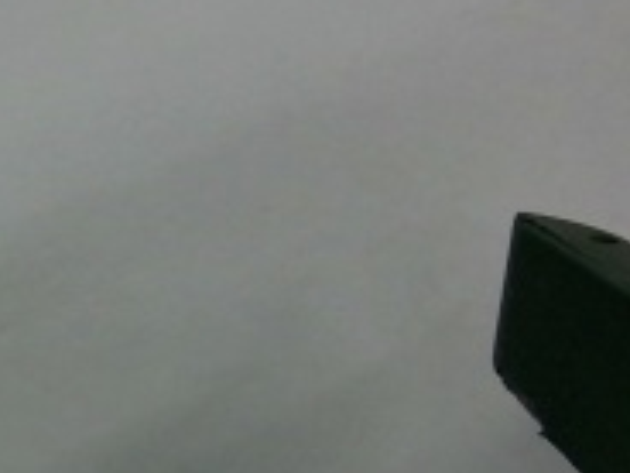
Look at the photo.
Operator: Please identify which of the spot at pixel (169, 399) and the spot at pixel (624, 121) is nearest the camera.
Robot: The spot at pixel (169, 399).
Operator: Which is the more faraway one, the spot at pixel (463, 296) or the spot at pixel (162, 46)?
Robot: The spot at pixel (162, 46).
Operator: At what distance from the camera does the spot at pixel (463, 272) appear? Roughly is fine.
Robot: Approximately 0.14 meters.
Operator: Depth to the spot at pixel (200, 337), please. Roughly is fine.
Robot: Approximately 0.14 meters.
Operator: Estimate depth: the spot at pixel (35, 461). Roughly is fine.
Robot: Approximately 0.12 meters.
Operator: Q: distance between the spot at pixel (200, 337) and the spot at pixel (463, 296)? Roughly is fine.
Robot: Approximately 0.05 meters.
